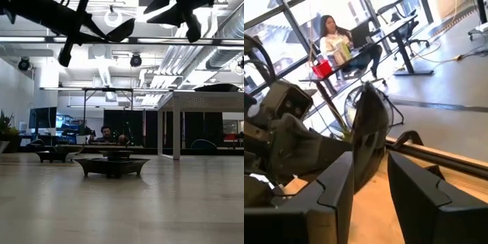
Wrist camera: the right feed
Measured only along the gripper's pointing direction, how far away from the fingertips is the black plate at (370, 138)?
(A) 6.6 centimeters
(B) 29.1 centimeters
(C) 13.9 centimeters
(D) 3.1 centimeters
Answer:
D
